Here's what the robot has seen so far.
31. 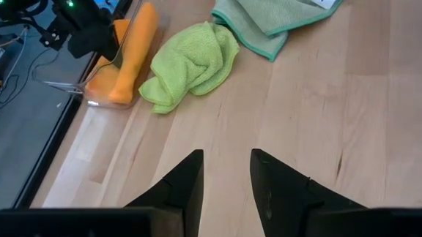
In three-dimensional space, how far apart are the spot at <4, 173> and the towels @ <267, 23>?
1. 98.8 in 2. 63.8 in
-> 1. 98.8 in
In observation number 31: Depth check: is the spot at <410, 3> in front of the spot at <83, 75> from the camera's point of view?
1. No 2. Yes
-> 2. Yes
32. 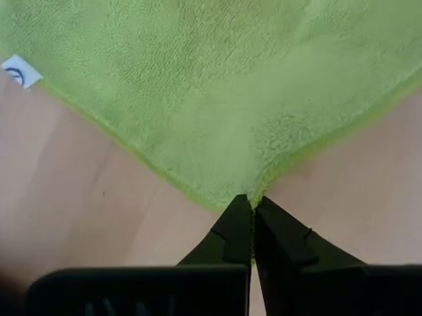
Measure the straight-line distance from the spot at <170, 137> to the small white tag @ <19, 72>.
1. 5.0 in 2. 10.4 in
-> 1. 5.0 in
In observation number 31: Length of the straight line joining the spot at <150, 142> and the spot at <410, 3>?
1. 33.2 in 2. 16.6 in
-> 2. 16.6 in
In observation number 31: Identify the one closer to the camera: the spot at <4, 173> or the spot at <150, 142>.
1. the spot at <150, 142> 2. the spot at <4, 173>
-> 1. the spot at <150, 142>
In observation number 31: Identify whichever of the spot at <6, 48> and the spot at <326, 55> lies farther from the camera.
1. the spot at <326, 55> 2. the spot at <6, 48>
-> 2. the spot at <6, 48>
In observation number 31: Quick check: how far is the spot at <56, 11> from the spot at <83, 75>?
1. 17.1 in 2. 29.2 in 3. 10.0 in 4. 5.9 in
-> 4. 5.9 in
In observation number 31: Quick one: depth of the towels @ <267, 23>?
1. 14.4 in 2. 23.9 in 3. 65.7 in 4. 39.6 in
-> 1. 14.4 in
